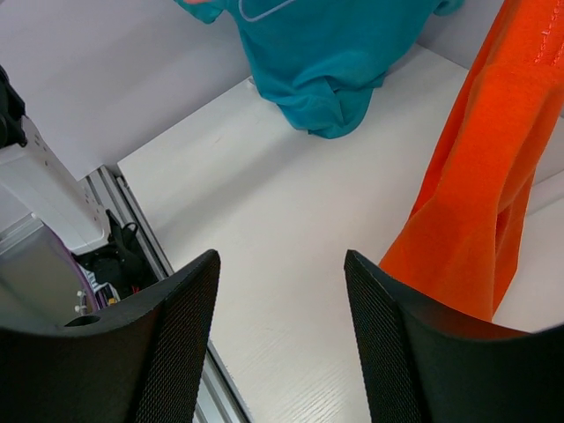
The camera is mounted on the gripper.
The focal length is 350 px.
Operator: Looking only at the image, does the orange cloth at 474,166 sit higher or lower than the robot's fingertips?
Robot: Higher.
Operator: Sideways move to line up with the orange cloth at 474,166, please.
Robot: 10.2 cm to the right.
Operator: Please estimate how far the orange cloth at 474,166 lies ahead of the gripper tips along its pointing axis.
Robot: 5.4 cm.
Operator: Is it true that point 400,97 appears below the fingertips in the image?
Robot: No.
